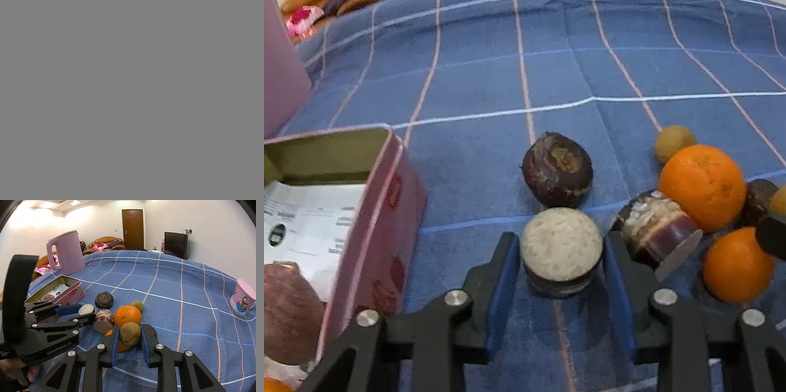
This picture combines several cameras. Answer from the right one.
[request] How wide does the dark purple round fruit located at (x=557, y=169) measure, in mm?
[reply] roughly 39 mm
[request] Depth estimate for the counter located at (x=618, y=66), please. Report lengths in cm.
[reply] I'd estimate 25.8 cm.
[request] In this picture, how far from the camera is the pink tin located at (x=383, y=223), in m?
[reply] I'd estimate 0.113 m.
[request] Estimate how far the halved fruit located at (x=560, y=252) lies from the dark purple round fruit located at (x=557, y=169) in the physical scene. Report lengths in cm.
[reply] It's about 4.8 cm.
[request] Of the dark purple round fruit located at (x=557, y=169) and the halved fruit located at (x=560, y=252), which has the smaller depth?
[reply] Looks like the halved fruit.
